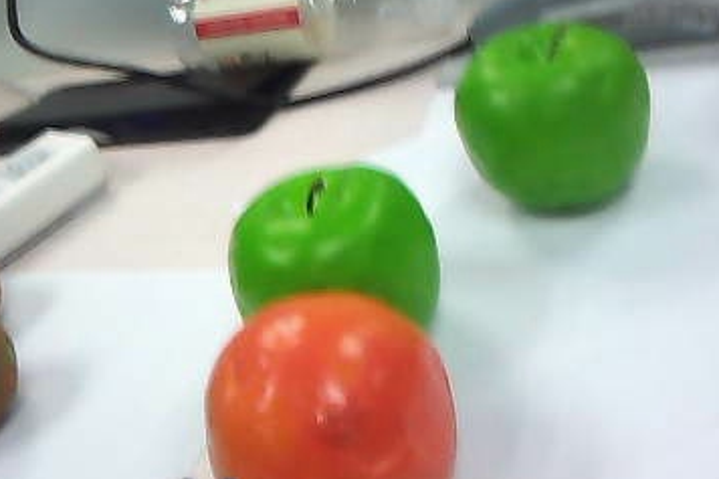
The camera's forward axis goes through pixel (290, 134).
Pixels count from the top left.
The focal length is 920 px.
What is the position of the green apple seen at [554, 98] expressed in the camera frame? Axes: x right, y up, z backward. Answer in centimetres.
(10.5, 1.4, -36.5)
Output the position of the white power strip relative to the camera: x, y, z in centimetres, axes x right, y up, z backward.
(-15.6, -3.6, -53.3)
